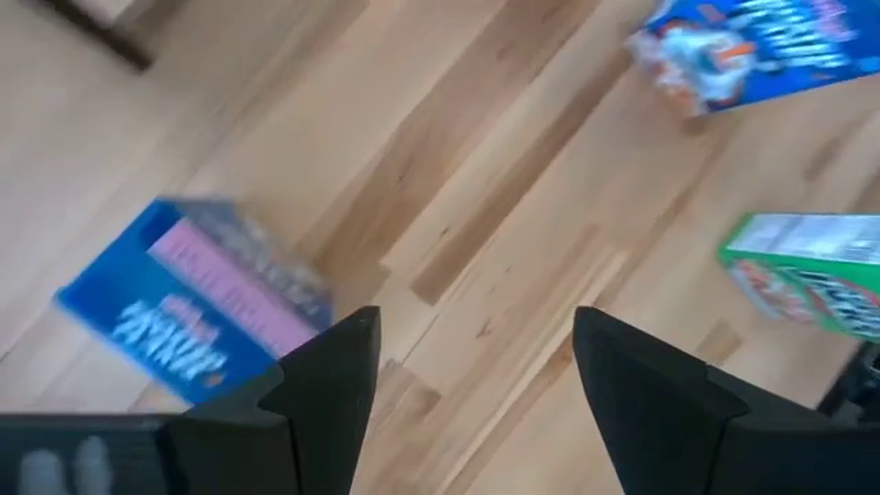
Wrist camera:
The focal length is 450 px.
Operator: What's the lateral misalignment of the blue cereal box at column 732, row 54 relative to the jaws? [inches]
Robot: right by 5.8 inches
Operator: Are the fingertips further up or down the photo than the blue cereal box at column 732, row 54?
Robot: down
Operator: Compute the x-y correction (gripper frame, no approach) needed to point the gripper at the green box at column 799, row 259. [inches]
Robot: right by 8.3 inches and down by 1.7 inches
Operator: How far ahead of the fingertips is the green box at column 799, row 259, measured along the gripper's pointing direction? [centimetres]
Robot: about 15.9 centimetres
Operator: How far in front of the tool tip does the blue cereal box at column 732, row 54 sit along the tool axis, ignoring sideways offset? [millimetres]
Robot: about 168 millimetres
